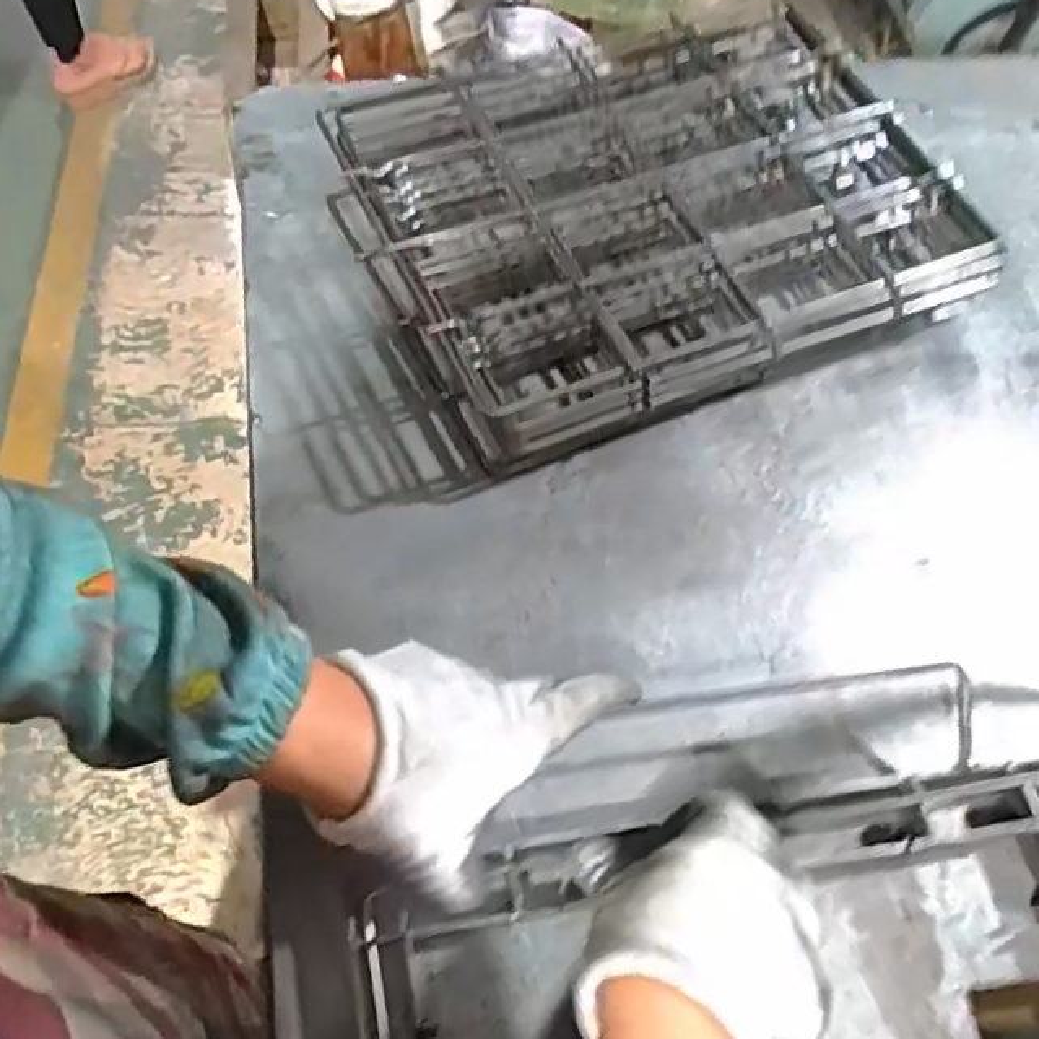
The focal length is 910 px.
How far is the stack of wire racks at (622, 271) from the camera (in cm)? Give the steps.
Opposite edges: (390, 301), (898, 116)
Actual size ≈ 31.5 cm
Size in pixels = √((898 - 390)² + (301 - 116)²) = 541 px
Depth = focal length × actual size / size in pixels = 910 × 31.5 / 541 = 53.0 cm
